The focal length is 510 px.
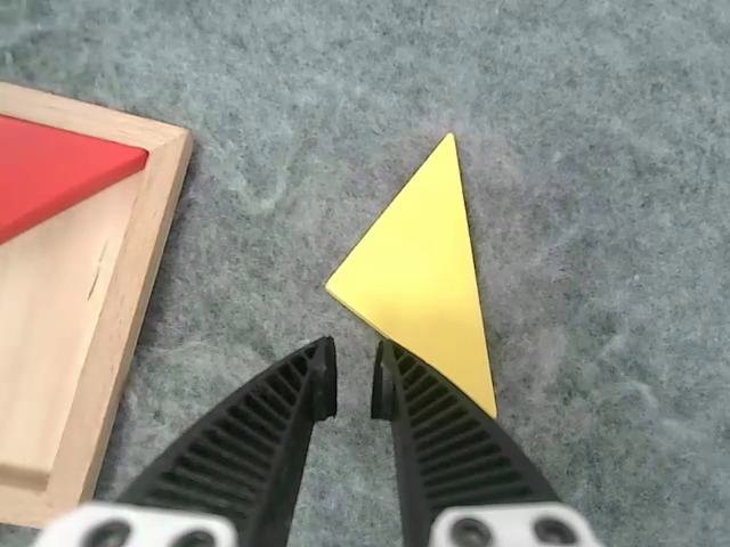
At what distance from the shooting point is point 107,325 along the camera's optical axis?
6.10 inches

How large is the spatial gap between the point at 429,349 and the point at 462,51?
0.371 ft

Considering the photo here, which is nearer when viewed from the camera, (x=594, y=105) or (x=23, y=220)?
(x=23, y=220)

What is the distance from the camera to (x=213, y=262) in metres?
0.167

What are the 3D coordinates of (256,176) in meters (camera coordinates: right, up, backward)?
(-0.040, 0.033, -0.173)

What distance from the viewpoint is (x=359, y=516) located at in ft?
0.527

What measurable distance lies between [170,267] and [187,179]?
0.030m

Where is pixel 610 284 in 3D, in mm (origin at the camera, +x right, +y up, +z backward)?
(84, -4, -185)

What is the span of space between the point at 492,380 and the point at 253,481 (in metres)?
0.104

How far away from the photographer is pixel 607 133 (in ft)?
0.647

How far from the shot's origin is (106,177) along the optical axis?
16.2cm

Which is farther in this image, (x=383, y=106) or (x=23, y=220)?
(x=383, y=106)

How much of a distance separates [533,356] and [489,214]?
51mm

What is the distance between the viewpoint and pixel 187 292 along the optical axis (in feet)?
0.540

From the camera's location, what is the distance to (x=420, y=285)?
0.551 feet

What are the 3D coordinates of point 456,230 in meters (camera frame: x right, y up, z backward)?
(0.027, 0.015, -0.174)

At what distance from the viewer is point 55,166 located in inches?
6.21

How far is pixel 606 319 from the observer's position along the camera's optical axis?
18.2 cm

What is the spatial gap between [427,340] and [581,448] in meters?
0.064
